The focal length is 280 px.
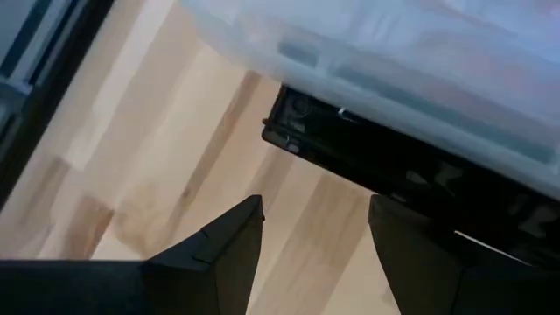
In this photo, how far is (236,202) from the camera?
204 millimetres

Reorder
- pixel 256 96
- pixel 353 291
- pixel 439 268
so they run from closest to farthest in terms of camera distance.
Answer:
pixel 439 268
pixel 353 291
pixel 256 96

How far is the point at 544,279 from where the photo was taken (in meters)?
0.038

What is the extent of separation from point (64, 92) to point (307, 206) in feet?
0.730

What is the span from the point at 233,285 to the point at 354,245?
0.445 ft

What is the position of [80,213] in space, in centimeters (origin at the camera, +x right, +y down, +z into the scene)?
(-15.9, 4.1, 22.0)

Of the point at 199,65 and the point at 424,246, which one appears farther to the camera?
the point at 199,65

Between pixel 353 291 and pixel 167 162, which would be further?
pixel 167 162

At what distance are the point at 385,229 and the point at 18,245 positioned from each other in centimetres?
28.3

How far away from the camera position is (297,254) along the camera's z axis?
193 mm

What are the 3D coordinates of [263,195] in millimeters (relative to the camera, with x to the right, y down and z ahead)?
(-13, 25, 201)

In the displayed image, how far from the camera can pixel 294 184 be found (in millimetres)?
199

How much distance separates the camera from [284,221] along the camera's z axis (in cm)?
19.7

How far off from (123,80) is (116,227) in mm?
117

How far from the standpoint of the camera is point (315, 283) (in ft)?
0.622

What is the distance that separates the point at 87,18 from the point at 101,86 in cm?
5.8

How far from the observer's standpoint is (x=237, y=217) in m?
0.082

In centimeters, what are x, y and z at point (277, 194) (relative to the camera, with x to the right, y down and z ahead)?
(-0.3, 2.4, 20.0)

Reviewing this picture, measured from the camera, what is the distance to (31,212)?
0.226 metres

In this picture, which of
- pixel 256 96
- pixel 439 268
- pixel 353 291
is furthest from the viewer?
pixel 256 96

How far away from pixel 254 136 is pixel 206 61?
0.072 meters

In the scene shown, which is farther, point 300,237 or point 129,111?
point 129,111

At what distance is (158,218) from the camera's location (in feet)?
0.690
